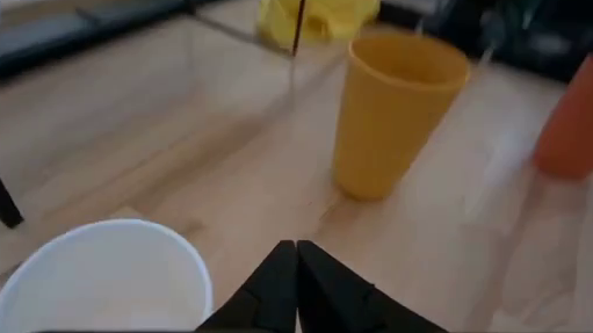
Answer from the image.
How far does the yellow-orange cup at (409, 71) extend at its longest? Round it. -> About 0.13 m.
